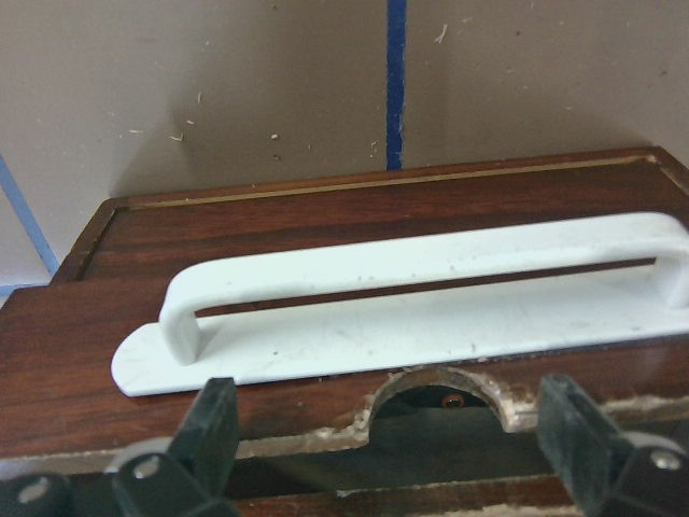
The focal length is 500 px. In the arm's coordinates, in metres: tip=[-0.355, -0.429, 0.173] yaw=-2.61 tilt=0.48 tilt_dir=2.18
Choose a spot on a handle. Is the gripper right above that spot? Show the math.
Handle: pixel (601, 239)
Spot straight below the gripper: (386, 355)
Error right in the image ≈ 0.070 m
Error up in the image ≈ 0.031 m
Image right, in the arm's axes = (cos(yaw), sin(yaw)) = (cos(-2.61), sin(-2.61)) = (-0.862, -0.507)
Image up, in the arm's axes = (-sin(yaw), cos(yaw)) = (0.507, -0.862)
Move = error right · image right + error up · image up = 0.070 · (-0.862, -0.507) + 0.031 · (0.507, -0.862) = (-0.045, -0.062) m
New position = tip + move = (-0.355, -0.429) + (-0.045, -0.062) = (-0.400, -0.491) m
Length of the move = √((-0.045)² + (-0.062)²) = 0.077 m
Lined up (within 0.02 m)? 0.077 ≥ 0.02, so no
